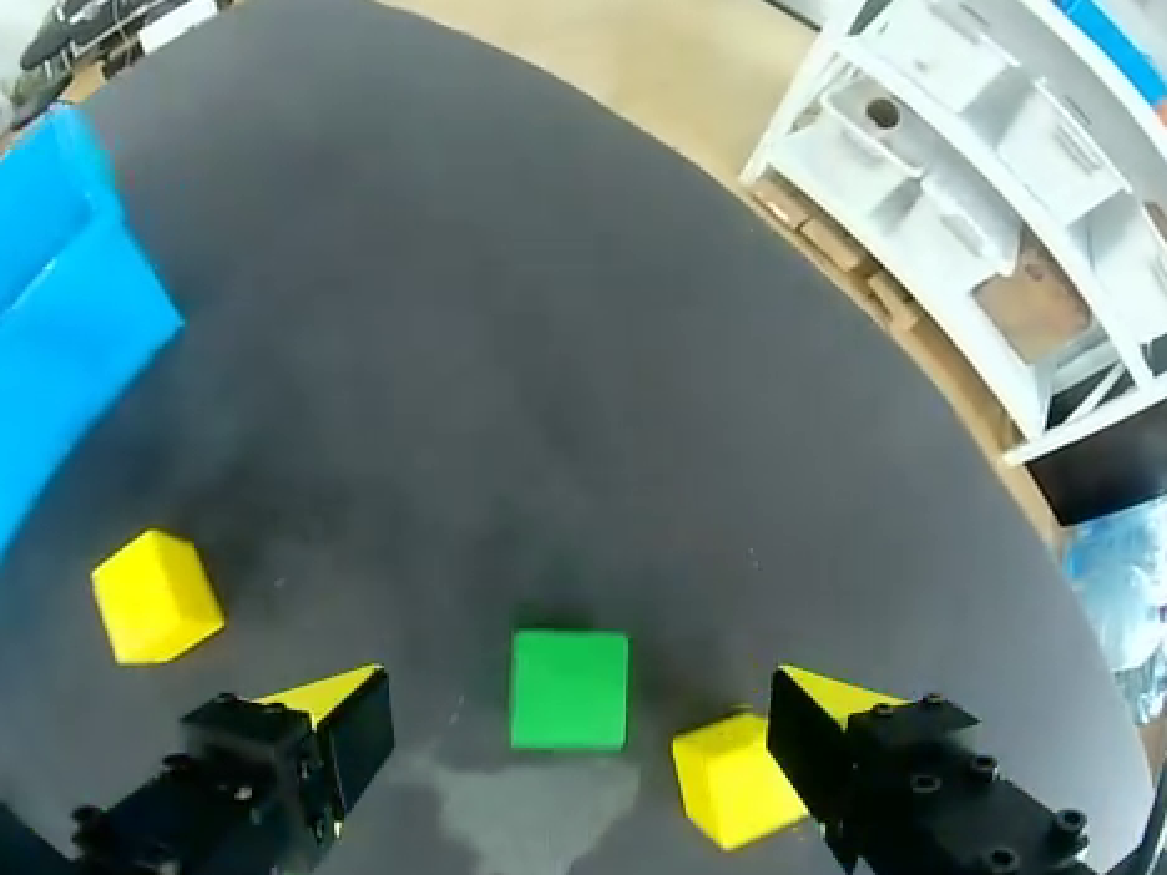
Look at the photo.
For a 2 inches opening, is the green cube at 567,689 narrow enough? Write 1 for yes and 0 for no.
1
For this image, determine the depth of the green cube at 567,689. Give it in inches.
4.9 inches
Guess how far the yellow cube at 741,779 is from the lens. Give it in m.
0.124 meters
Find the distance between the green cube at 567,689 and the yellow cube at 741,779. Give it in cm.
5.4 centimeters
